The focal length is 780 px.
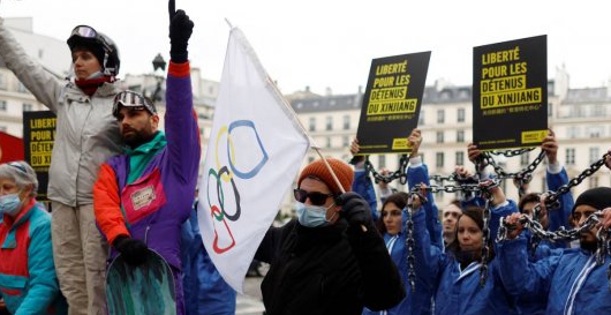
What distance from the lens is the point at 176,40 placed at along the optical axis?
3.58 meters

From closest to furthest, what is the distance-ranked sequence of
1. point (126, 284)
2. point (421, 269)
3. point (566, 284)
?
point (126, 284) < point (566, 284) < point (421, 269)

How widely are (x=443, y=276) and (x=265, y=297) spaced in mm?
1996

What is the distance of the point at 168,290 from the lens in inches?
146

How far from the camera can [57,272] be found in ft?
13.4

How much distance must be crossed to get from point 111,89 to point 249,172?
0.95 meters

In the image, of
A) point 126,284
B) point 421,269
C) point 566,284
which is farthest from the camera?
point 421,269

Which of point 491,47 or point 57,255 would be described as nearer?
point 57,255

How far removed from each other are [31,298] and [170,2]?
1791 mm

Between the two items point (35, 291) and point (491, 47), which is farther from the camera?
point (491, 47)

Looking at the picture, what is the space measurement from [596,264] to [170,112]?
2528mm

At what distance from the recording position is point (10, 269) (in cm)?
451

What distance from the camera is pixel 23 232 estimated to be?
4.50 meters

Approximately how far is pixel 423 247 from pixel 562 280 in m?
1.03

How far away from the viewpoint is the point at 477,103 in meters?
5.16

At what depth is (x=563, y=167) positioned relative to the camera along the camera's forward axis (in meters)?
5.47

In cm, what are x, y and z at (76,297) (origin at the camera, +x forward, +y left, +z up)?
(400, 117, -71)

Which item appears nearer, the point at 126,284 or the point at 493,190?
the point at 126,284

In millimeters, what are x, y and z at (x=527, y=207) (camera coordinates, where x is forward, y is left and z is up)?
(6212, -1764, -394)

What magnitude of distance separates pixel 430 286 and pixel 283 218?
50267mm

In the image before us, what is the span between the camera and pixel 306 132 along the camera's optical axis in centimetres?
373

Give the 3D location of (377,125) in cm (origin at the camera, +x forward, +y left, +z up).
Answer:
(577, -53, 24)

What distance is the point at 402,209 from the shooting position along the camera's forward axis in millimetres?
5861
